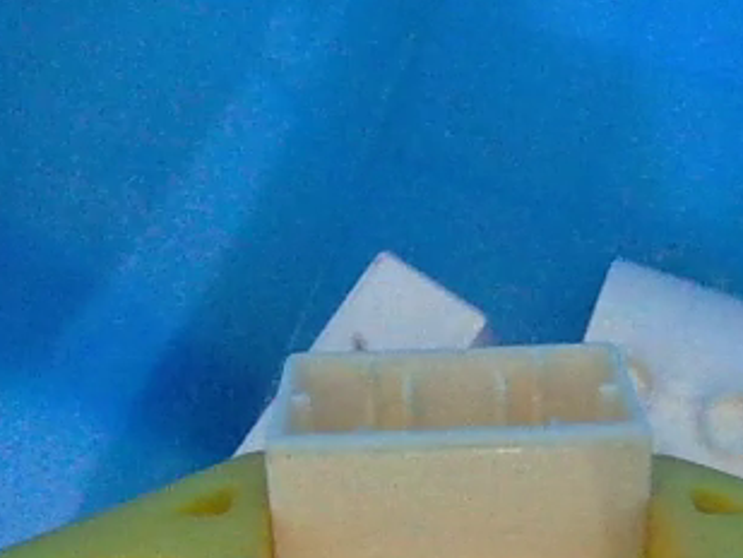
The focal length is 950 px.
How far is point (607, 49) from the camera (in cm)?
18.6
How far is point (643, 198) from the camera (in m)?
0.173
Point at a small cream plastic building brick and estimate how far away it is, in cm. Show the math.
Position in the image: (458, 494)
Edges: (272, 533), (643, 533)
Size in the image = 643 - 272 = 371 px
Actual size ≈ 3.1 cm
Distance from the camera = focal length · actual size / size in the image = 950 · 3.1 / 371 = 7.9 cm
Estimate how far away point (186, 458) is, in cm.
14.6
